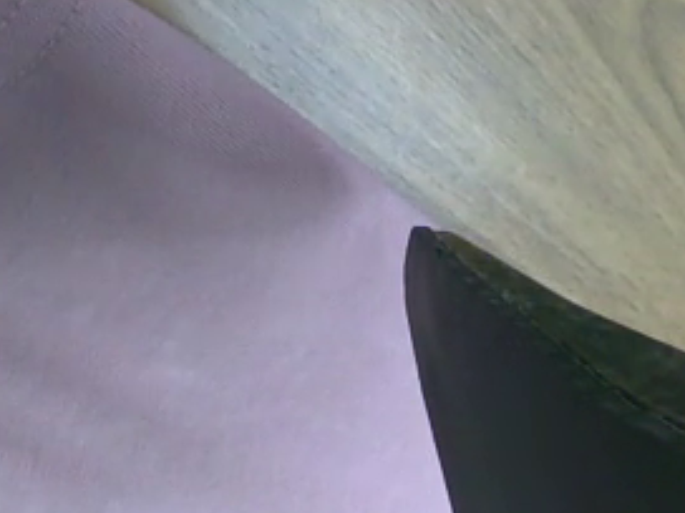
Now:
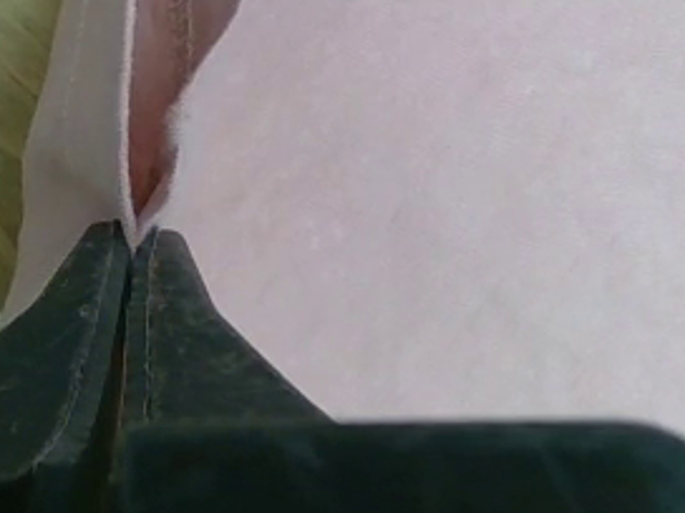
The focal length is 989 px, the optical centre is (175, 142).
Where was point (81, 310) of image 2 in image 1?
on the gripper
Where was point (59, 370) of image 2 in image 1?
on the gripper
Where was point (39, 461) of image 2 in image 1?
on the gripper
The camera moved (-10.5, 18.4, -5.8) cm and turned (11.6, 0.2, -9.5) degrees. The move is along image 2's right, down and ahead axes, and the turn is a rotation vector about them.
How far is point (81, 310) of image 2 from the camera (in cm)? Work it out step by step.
Match in image 1: it moves with the camera, so can't triangulate
Depth by eye ≈ 10.7 cm
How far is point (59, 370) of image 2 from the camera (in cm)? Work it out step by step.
Match in image 1: it moves with the camera, so can't triangulate
Depth by eye ≈ 9.1 cm
